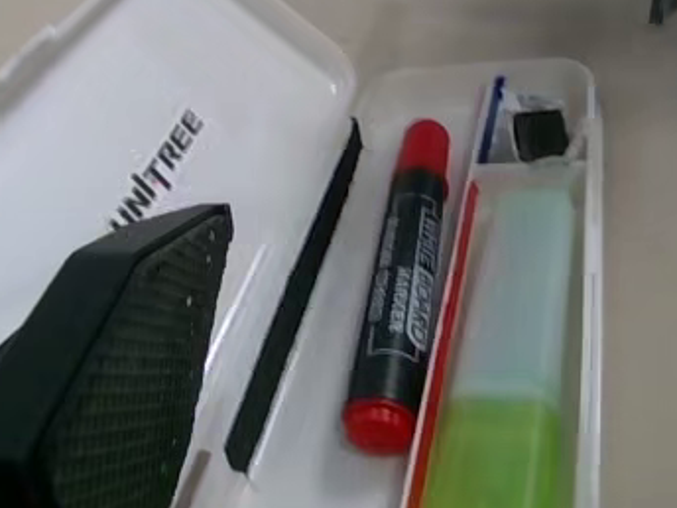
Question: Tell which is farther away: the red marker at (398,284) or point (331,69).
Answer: point (331,69)

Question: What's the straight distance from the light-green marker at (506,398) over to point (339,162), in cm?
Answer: roughly 12.5 centimeters

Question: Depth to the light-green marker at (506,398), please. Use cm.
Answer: roughly 19.6 centimeters

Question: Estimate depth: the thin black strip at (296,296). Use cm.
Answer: roughly 24.9 centimeters

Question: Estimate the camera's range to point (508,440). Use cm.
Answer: roughly 18.7 centimeters

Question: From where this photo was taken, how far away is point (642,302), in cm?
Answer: roughly 21.4 centimeters

